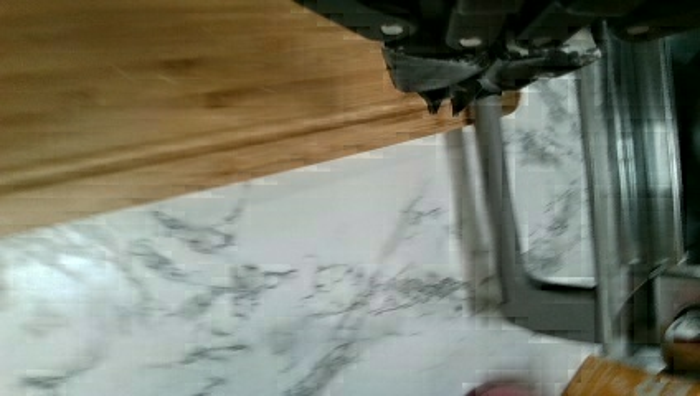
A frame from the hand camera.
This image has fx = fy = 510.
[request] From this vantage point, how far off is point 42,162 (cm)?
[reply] 18.6
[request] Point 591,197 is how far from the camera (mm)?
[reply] 272
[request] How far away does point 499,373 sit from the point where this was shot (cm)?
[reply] 34.7
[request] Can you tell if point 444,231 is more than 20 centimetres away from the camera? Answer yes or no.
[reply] Yes.
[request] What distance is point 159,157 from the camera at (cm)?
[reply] 20.9
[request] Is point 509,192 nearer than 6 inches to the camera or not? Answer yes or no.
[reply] No.
